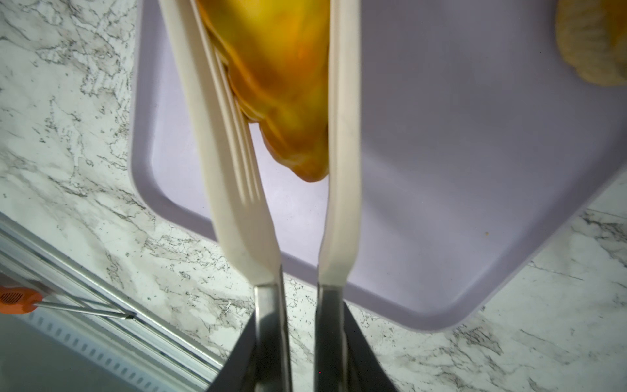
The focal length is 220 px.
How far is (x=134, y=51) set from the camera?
13.5 centimetres

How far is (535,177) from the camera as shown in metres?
0.13

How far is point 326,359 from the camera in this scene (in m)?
0.06

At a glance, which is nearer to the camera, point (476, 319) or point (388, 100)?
point (388, 100)

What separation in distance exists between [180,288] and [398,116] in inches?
9.10

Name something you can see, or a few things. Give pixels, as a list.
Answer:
- orange-handled screwdriver [20,301]
- long striped roll [278,85]

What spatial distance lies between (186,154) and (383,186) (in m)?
0.14

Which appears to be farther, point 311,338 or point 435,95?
point 311,338

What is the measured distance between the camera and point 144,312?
0.750ft

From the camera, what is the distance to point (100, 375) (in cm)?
27.9

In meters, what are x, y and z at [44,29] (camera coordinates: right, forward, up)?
(-0.167, 0.140, 0.095)

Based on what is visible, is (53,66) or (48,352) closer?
(53,66)

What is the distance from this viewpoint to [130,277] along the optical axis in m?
0.21

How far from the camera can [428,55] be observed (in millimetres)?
118

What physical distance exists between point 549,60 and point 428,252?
0.12 m

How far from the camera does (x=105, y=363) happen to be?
0.27 metres

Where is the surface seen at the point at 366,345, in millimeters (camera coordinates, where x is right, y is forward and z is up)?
(18, 62, -41)

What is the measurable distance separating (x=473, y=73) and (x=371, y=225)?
102 millimetres
